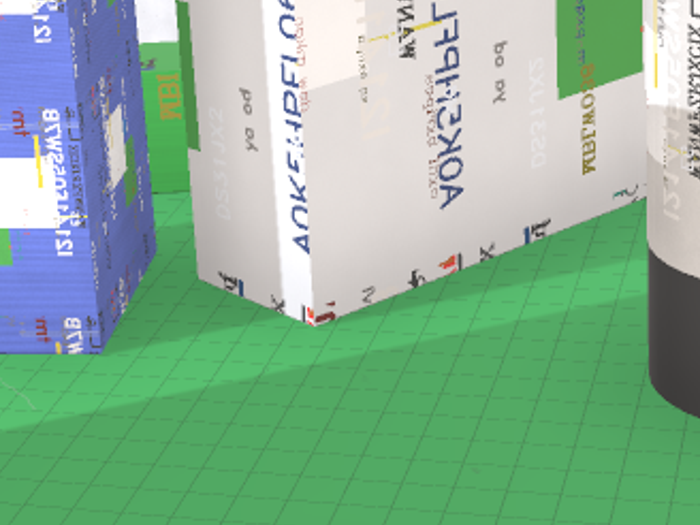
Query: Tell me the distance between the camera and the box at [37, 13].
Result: 22.9 inches
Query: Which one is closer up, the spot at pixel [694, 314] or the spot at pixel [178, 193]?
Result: the spot at pixel [694, 314]
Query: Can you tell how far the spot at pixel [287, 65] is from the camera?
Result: 23.8 inches
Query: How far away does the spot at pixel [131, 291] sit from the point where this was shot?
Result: 26.0 inches
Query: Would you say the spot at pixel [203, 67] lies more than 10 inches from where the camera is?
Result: yes
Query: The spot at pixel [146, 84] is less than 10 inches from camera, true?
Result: no
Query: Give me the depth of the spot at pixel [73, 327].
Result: 24.3 inches
